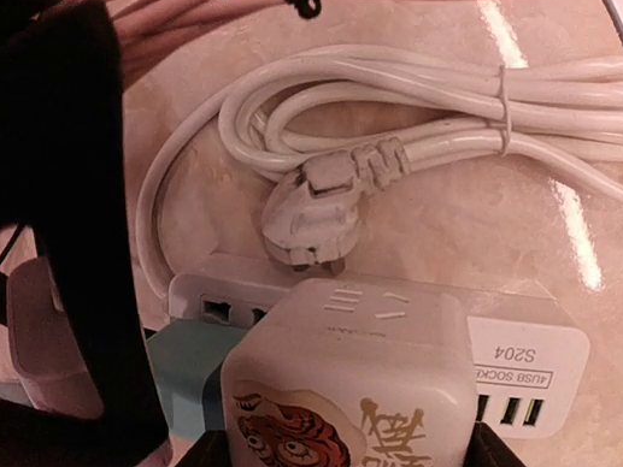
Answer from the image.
From this vantage point, how far off is the spot at pixel 251,439?
8.7 cm
Given 40 cm, is the spot at pixel 363,19 nearer the camera than that? Reply YES or NO.
YES
How far into the scene is the spot at pixel 516,278, counting from the camera?
15.5 cm
Say the depth of the spot at pixel 523,190.
14.9 cm
depth from camera for the spot at pixel 186,288
16.1 cm
Let me know the depth of the spot at pixel 398,373.
7.8 cm
So how far away from us is the spot at pixel 536,308 in this picture?
14.0 cm
Give an estimate of the distance between the spot at pixel 251,439 and the spot at pixel 536,308.
11.2 cm
